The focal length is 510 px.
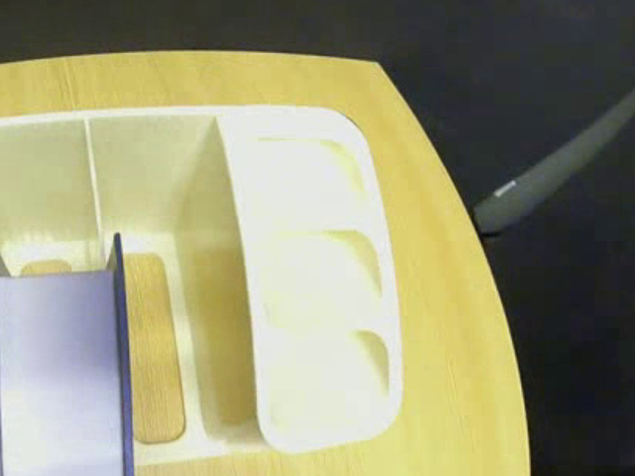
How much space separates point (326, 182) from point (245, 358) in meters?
0.138

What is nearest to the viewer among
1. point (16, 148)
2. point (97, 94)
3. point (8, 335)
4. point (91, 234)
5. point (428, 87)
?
point (8, 335)

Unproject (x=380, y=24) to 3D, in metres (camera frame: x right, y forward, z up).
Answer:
(0.114, 0.585, 0.293)

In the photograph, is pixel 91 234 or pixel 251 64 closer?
pixel 91 234

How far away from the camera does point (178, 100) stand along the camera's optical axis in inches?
21.37

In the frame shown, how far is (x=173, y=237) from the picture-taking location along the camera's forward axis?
1.460 feet

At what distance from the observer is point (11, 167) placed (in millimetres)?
287

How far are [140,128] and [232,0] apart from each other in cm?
28.4

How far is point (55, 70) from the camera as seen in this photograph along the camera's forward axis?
50.4 centimetres

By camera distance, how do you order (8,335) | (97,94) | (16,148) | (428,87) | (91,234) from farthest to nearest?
(428,87) → (97,94) → (91,234) → (16,148) → (8,335)

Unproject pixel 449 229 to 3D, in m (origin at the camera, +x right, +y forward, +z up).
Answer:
(0.168, 0.615, 0.017)

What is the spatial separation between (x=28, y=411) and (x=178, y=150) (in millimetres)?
261

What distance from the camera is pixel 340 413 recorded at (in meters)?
0.299

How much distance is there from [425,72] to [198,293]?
1.842 ft

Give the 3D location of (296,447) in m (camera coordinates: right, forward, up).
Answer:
(-0.003, 0.276, -0.135)

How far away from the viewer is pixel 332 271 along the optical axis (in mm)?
324

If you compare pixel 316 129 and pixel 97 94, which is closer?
pixel 316 129

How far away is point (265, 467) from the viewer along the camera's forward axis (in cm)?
39.3

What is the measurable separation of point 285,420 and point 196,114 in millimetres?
217

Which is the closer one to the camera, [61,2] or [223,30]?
[61,2]

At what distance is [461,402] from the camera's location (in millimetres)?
513

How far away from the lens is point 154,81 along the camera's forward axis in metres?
0.545

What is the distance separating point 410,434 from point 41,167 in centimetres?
42.6
